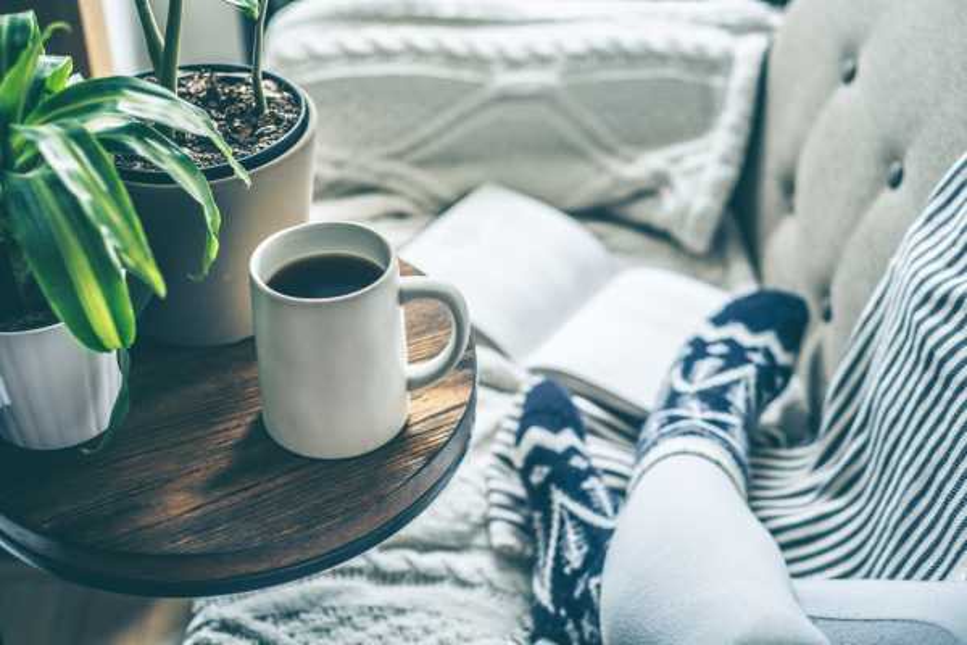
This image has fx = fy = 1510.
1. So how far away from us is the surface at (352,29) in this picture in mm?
About 1245 mm.
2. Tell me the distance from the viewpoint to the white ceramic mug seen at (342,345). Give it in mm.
About 770 mm.
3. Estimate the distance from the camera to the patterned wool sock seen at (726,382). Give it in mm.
About 1021 mm.
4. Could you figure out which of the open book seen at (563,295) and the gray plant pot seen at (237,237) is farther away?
The open book.
